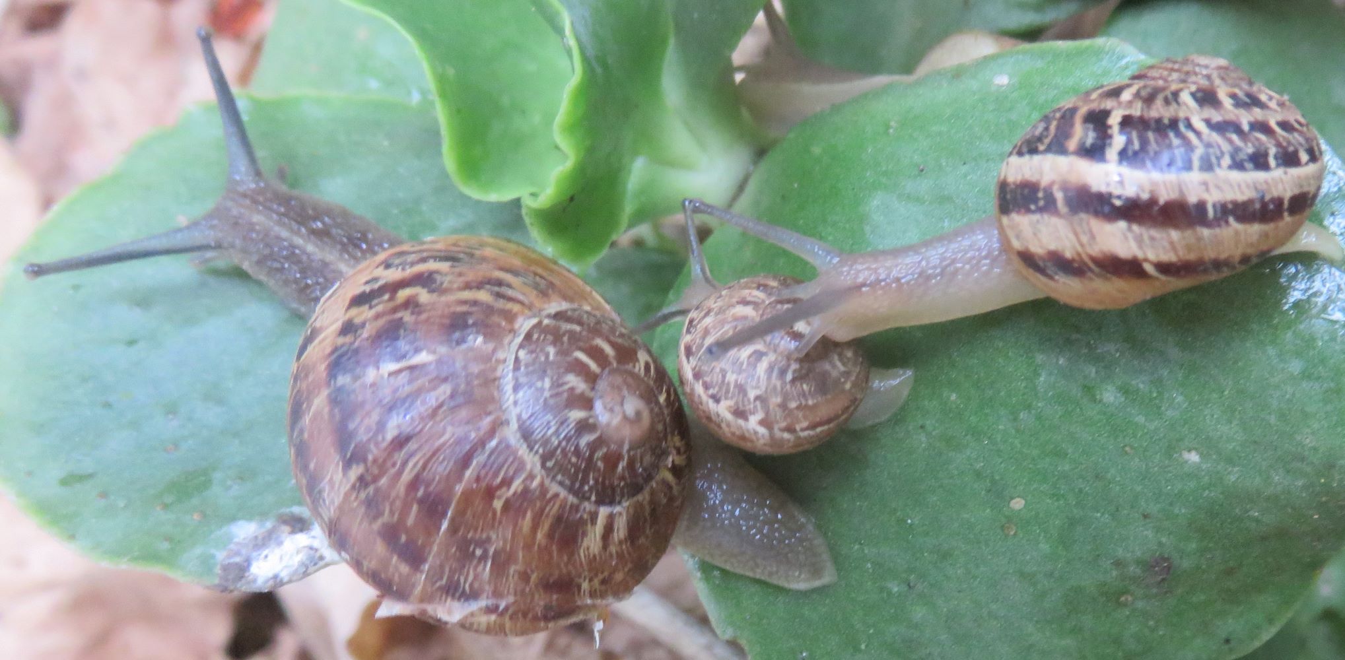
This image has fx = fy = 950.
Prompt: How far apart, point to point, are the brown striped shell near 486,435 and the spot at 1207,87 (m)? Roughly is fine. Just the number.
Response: 0.05

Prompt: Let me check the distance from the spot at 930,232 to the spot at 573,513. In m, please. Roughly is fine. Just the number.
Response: 0.03

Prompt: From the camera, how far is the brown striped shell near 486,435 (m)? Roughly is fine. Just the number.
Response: 0.07

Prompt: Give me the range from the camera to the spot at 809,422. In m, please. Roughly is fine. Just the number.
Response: 0.07

